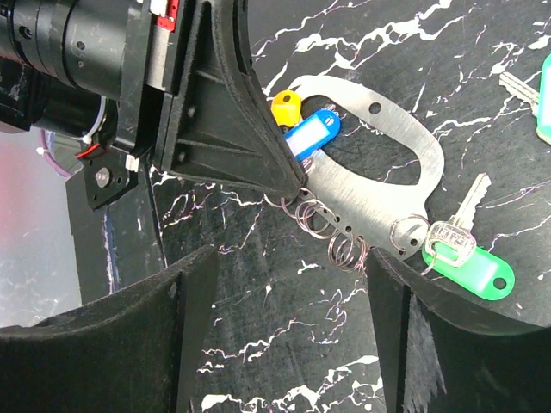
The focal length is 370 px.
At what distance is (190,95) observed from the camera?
198 mm

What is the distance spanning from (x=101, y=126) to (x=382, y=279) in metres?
0.35

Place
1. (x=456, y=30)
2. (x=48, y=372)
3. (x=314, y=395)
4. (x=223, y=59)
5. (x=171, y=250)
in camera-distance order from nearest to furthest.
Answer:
(x=48, y=372) → (x=223, y=59) → (x=456, y=30) → (x=314, y=395) → (x=171, y=250)

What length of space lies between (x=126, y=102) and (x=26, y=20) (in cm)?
5.8

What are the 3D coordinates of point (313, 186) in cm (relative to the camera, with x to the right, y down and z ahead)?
(2.6, -1.4, 25.2)

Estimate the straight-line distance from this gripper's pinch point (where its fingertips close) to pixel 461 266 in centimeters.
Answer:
10.1

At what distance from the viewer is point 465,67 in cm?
20.4

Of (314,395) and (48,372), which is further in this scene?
(314,395)

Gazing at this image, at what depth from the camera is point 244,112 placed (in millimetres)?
200

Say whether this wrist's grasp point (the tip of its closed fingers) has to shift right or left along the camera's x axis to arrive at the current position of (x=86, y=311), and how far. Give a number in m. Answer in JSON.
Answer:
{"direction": "left", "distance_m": 0.050}

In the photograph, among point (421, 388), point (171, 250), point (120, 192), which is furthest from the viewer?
point (120, 192)

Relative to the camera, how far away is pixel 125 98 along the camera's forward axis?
18.8 cm

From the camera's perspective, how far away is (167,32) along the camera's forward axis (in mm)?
171

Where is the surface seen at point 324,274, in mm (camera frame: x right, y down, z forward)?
(32, 44, 240)

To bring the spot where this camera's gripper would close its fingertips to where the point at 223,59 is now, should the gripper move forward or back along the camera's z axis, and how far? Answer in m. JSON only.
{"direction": "forward", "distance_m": 0.032}

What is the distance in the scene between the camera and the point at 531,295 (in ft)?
0.57

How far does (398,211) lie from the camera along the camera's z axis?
0.22m

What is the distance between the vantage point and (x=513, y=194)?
0.599 ft

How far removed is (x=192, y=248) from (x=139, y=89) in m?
0.16

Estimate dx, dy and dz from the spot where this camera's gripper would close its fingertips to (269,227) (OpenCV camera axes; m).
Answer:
(-0.009, -0.004, 0.120)

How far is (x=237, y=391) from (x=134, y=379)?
0.21m

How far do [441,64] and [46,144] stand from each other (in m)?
0.45

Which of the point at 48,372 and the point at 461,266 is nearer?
the point at 48,372

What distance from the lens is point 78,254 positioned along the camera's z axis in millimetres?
405

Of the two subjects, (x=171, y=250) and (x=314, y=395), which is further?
(x=171, y=250)

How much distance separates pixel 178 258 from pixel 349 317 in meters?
0.16

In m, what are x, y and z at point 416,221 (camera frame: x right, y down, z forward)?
(0.082, 0.009, 0.210)
